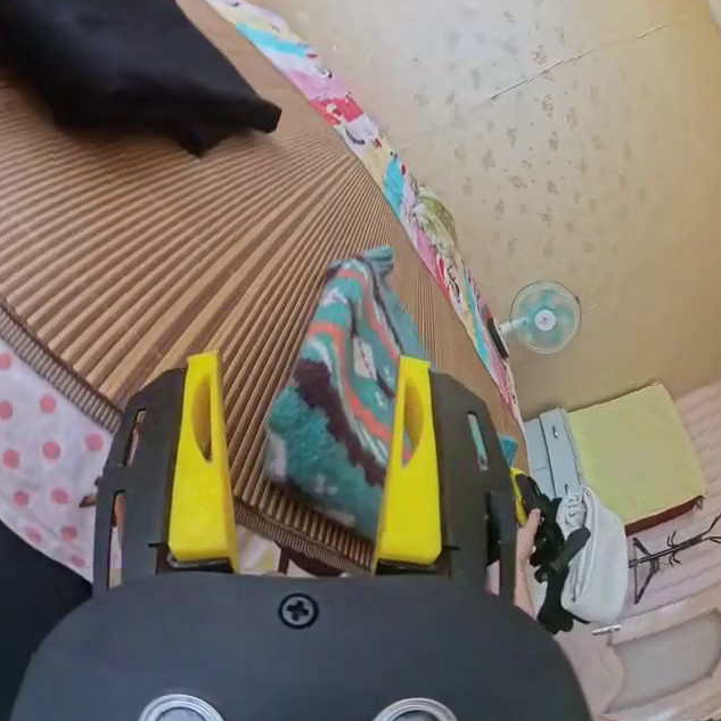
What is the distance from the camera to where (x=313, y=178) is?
1.777 ft

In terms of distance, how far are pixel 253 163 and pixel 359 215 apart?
32.5 cm

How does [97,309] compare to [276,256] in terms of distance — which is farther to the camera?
[276,256]

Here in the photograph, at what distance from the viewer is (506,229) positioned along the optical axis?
1821 mm

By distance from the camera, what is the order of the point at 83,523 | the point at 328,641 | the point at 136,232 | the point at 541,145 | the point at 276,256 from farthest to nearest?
the point at 541,145 > the point at 276,256 > the point at 136,232 > the point at 83,523 > the point at 328,641

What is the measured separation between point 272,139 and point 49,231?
1.491 ft

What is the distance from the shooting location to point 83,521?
12.7 centimetres

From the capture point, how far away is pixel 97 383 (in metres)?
0.15

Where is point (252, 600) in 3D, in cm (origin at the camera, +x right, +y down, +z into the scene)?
(-1.7, 4.2, 4.4)

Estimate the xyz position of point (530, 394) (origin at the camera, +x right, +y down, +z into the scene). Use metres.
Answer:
(1.501, 0.293, 2.635)

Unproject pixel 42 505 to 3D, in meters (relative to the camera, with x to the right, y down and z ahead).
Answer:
(-0.176, 0.084, 0.111)

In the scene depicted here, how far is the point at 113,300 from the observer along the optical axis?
0.17 m

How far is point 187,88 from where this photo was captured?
9.17 inches

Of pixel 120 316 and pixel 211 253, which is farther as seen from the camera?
pixel 211 253

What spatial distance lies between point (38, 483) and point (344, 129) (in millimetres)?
1205

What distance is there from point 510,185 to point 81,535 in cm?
217.3

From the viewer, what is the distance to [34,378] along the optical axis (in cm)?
11.6

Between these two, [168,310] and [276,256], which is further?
[276,256]

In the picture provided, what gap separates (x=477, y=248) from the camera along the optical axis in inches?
76.38

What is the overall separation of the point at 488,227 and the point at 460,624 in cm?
214.2

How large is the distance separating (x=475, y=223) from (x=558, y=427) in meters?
1.88

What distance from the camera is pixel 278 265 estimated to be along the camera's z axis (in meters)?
0.35

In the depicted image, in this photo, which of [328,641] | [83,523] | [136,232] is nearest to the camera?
[328,641]
